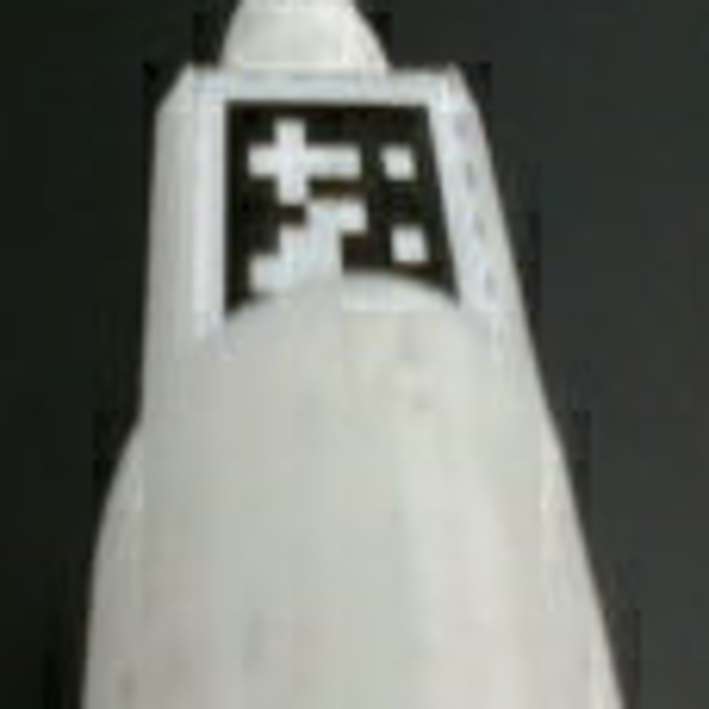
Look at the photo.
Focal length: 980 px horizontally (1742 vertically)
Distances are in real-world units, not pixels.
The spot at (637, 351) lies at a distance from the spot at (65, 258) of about 0.080 meters.
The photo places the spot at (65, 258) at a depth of 0.133 meters.
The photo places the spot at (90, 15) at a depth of 0.152 meters.
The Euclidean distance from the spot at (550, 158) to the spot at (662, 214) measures 0.017 meters.
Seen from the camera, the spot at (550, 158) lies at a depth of 0.152 meters.
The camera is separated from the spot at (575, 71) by 0.161 meters.
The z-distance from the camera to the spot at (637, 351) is 0.139 meters.
